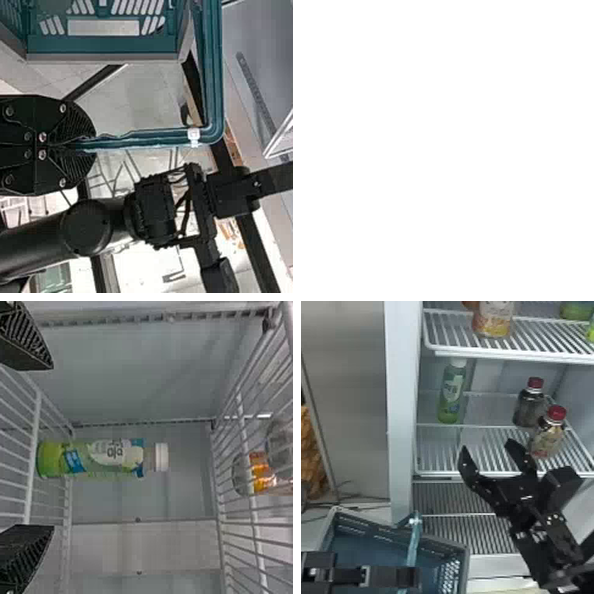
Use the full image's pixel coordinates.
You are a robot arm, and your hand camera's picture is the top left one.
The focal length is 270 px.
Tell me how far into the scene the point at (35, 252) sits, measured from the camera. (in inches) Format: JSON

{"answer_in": 14.8}

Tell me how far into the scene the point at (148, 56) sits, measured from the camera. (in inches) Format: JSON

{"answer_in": 14.5}

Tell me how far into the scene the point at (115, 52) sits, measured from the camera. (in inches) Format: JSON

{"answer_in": 14.2}

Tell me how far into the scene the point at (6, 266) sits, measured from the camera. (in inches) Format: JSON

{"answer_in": 15.3}

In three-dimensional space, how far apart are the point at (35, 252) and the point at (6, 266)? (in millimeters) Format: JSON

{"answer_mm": 50}

